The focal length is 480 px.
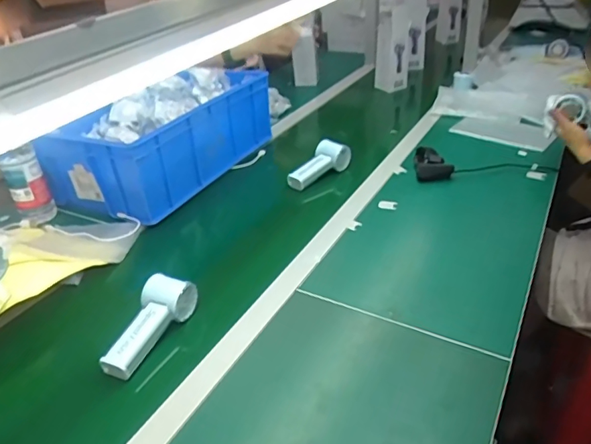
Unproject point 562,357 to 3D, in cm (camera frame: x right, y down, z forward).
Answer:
(66.6, 33.9, 120.9)

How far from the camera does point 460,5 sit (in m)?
1.35

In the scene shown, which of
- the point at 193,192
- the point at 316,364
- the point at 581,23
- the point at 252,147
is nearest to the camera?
the point at 316,364

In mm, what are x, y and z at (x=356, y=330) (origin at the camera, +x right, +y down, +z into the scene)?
(80, 143, 637)

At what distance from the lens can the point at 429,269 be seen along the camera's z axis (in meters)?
0.93

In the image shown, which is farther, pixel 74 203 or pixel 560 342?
pixel 560 342

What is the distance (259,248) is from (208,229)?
120 mm

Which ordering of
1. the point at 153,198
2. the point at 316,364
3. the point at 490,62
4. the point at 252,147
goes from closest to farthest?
the point at 316,364 < the point at 153,198 < the point at 252,147 < the point at 490,62

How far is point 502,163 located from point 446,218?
0.597 ft

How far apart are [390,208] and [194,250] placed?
15.95 inches

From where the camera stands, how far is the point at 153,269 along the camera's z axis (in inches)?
35.37

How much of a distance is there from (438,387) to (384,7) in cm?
122.7

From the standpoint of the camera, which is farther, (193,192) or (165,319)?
(193,192)

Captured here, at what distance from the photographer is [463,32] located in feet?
5.25

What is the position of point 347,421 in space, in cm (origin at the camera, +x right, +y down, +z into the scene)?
(5.6, 21.5, 52.2)

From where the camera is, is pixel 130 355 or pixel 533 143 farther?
pixel 533 143

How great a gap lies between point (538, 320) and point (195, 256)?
85.6 centimetres

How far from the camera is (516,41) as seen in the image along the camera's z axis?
1450 millimetres

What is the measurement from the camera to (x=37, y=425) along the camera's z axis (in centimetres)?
76.5

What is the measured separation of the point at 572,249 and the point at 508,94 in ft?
1.35

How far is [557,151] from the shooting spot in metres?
1.00

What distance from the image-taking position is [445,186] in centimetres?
98.5

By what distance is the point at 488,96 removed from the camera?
1.16m
